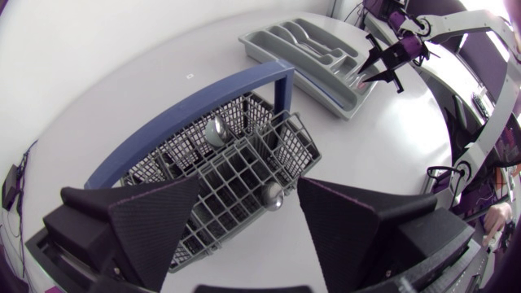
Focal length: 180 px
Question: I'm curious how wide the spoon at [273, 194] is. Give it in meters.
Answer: 0.020 meters

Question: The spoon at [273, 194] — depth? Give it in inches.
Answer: 6.4 inches

